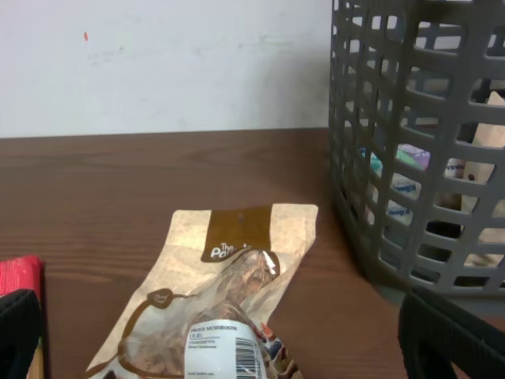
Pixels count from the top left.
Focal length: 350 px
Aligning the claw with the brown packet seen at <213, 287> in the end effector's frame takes 0.9 cm right and 12.7 cm down.
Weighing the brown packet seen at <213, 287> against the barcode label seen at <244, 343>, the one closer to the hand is the barcode label.
